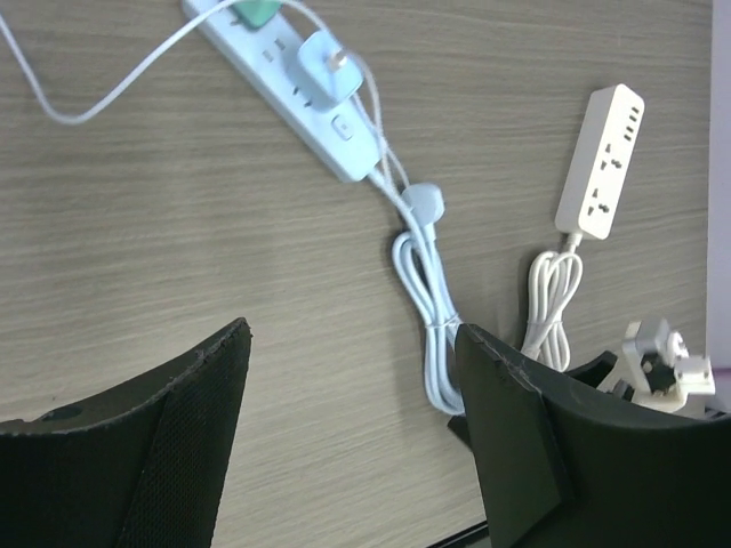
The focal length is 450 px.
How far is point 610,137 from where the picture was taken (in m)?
0.461

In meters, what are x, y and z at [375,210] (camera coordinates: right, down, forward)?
(0.007, -0.056, 0.385)

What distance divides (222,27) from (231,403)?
0.269m

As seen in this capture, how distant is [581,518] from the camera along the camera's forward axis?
7.1cm

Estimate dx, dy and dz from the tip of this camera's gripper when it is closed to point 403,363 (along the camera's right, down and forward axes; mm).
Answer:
(37, 62, 262)

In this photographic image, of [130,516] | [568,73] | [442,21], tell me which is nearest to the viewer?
[130,516]

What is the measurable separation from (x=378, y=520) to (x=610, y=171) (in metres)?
0.418

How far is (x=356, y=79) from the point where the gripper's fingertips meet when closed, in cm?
20.1

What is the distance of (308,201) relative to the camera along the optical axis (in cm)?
36.0

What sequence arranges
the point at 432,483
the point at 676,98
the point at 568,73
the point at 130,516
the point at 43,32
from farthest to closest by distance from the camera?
the point at 676,98, the point at 568,73, the point at 432,483, the point at 43,32, the point at 130,516

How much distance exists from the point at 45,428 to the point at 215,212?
0.283 m

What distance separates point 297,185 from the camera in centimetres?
35.4

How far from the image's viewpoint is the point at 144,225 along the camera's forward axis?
0.311 meters

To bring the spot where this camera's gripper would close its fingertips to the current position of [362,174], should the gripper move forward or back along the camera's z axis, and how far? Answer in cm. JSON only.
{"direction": "forward", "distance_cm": 19.7}

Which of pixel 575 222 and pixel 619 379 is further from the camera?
pixel 575 222

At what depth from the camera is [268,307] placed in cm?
35.3

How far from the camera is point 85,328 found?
300mm

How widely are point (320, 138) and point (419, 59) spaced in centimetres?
13.4

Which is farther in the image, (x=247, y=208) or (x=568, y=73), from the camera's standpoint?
(x=568, y=73)

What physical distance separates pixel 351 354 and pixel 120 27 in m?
0.292

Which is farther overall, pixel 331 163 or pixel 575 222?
pixel 575 222

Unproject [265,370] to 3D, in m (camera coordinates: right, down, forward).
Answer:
(-0.080, 0.075, 0.356)

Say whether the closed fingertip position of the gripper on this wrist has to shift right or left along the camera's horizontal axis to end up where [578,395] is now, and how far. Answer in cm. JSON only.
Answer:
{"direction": "right", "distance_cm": 4.5}

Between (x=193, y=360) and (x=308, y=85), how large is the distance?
0.242 meters

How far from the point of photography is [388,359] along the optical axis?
0.404 meters

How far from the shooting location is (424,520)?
1.431 ft

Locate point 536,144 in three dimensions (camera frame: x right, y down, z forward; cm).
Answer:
(17.3, -13.5, 45.6)
